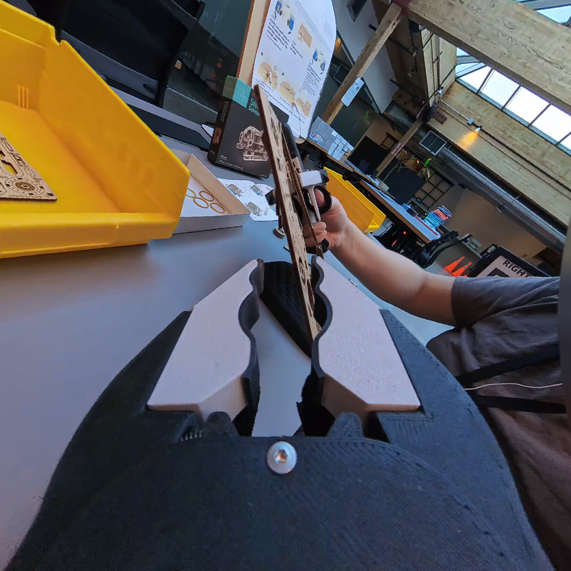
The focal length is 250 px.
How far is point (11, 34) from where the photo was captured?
0.283 m

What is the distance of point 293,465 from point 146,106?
0.785 m

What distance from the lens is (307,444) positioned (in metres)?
0.053

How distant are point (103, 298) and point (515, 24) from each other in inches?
218.86

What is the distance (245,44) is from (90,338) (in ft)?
2.220

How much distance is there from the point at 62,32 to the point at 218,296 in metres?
1.457

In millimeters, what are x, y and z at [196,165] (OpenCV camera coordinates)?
(-169, -229, 475)

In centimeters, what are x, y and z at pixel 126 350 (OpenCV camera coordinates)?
(-12.9, 5.2, 20.7)

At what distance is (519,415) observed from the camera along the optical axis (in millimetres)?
306

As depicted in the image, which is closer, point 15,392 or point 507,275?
point 15,392

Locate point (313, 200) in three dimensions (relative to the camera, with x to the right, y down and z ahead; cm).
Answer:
(3.4, -10.4, 30.4)

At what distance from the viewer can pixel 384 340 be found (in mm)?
81

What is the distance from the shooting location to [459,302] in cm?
45.3

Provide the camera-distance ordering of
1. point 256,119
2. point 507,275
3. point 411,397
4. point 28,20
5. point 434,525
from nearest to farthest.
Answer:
point 434,525 → point 411,397 → point 28,20 → point 256,119 → point 507,275

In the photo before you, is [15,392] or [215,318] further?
[15,392]

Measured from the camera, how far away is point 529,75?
3.219 metres

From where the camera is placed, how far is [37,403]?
158mm

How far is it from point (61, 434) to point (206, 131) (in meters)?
0.793

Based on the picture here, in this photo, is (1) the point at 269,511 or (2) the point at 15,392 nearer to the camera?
(1) the point at 269,511

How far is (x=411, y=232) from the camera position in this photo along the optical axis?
2013 mm

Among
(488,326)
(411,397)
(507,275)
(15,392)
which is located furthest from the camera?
(507,275)

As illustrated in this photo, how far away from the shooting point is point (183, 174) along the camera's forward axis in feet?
0.832

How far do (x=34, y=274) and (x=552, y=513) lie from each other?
1.730ft
